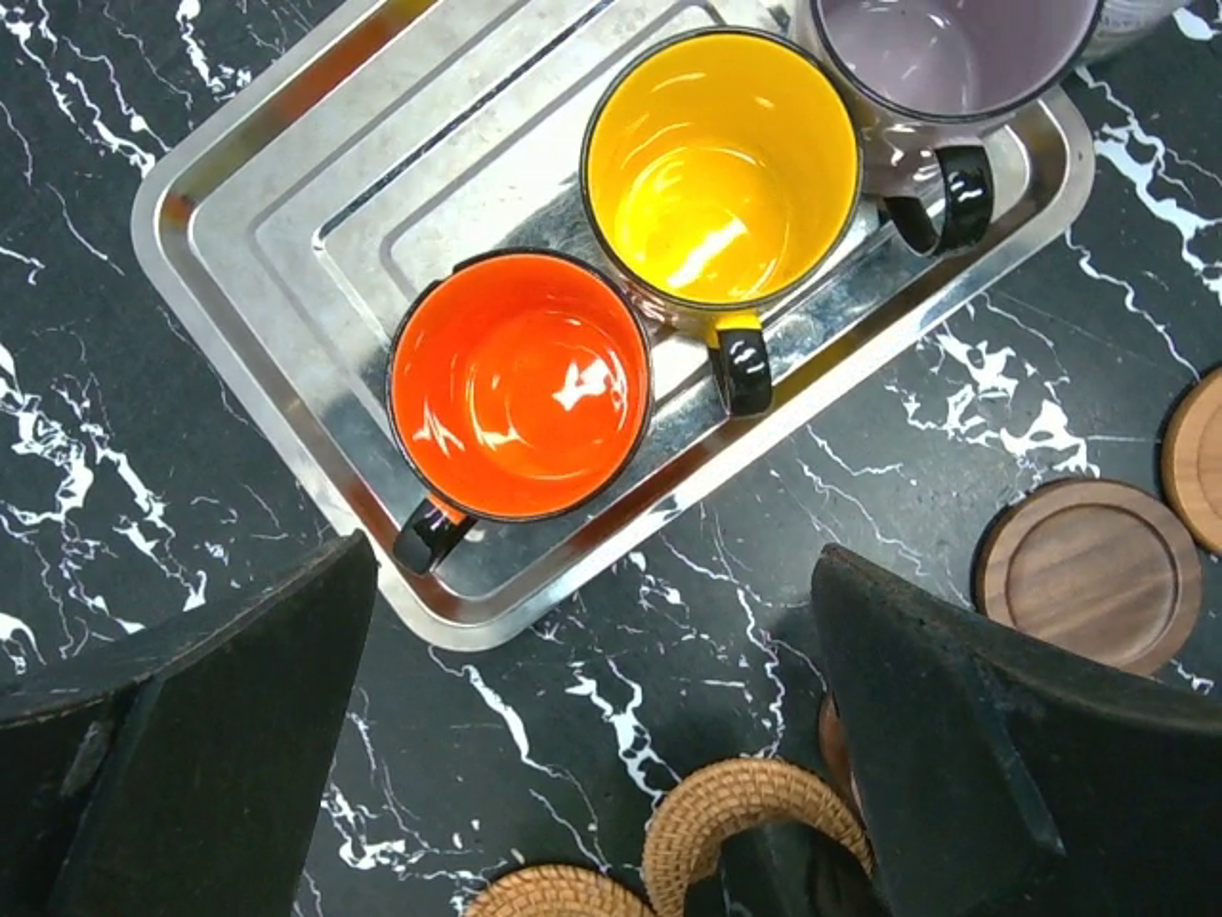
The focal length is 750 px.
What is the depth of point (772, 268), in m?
0.305
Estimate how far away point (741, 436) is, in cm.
31.4
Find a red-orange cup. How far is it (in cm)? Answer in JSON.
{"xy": [520, 383], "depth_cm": 30.5}
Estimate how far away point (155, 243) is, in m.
0.326
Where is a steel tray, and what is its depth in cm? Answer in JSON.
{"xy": [409, 142], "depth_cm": 32.7}
